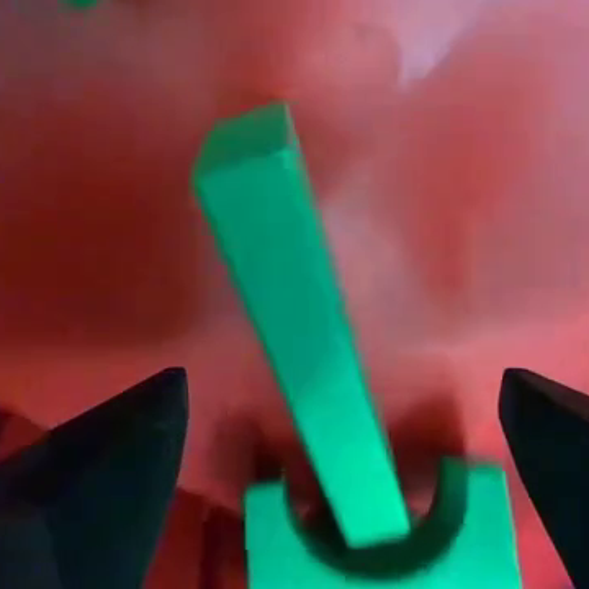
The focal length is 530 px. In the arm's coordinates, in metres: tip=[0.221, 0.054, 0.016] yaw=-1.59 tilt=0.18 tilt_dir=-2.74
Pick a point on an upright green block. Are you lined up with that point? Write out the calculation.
Upright green block: pixel (296, 350)
Where the gripper would land: (346, 392)
Offset right in the image ≈ -0.010 m
Offset up in the image ≈ 0.017 m
Image right, in the arm's axes = (cos(yaw), sin(yaw)) = (cos(-1.59), sin(-1.59)) = (-0.019, -1.000)
Image up, in the arm's axes = (-sin(yaw), cos(yaw)) = (1.000, -0.019)
Move = offset right · image right + offset up · image up = -0.010 · (-0.019, -1.000) + 0.017 · (1.000, -0.019) = (0.017, 0.010) m
Goal = tip + move = (0.221, 0.054) + (0.017, 0.010) = (0.238, 0.064) m
Length of the move = √(0.017² + 0.010²) = 0.01972 m
Lined up (within 0.02 m)? 0.01972 < 0.02, so yes
